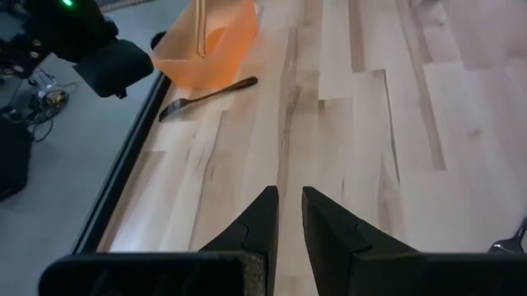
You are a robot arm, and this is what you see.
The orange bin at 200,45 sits 17.6 in from the gripper's fingertips.
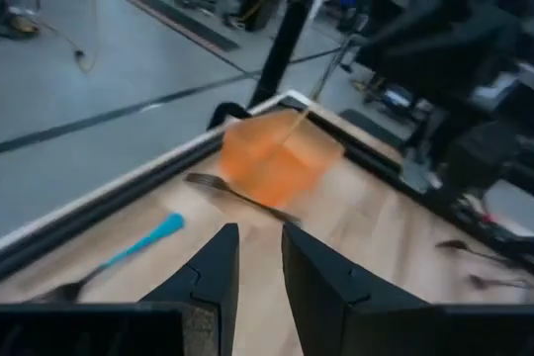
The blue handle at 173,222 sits 11.2 in from the gripper's fingertips.
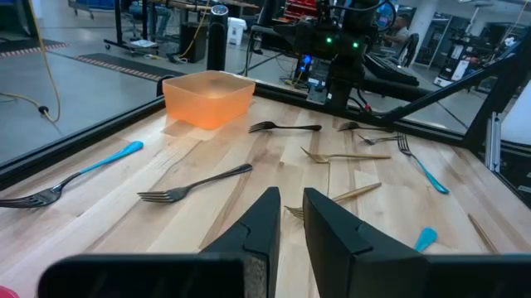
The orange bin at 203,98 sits 16.8 in from the gripper's fingertips.
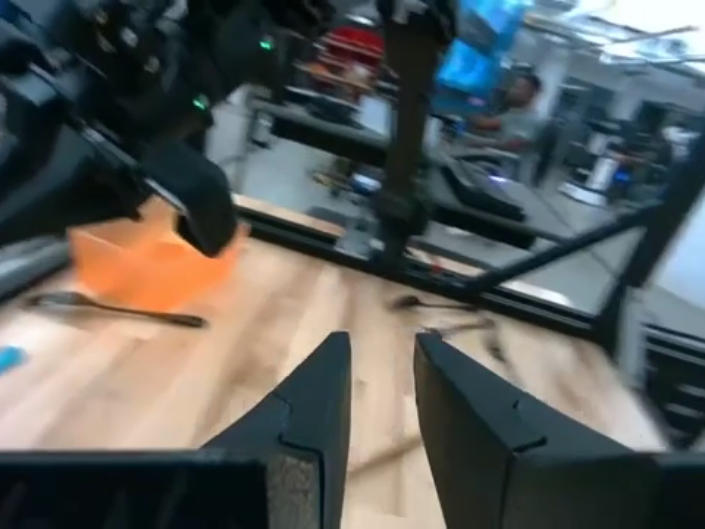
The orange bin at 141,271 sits 17.6 in from the gripper's fingertips.
